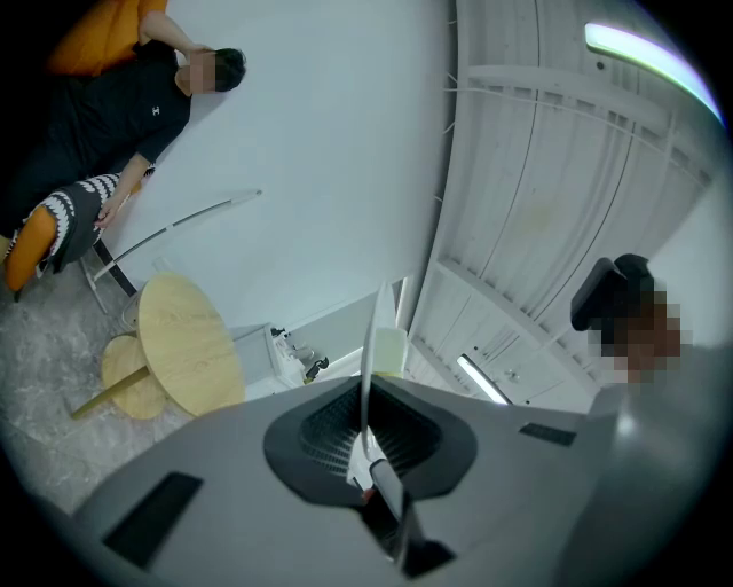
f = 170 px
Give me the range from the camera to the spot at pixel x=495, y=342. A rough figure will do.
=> Around 163 cm
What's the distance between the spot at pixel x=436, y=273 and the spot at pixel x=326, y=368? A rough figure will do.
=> Around 205 cm
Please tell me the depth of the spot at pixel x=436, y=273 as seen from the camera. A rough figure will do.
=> Around 199 cm
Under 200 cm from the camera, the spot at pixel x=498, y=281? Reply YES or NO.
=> YES
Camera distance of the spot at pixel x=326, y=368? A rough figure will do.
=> Around 243 cm
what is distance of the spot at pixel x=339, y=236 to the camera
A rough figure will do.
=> Around 121 cm
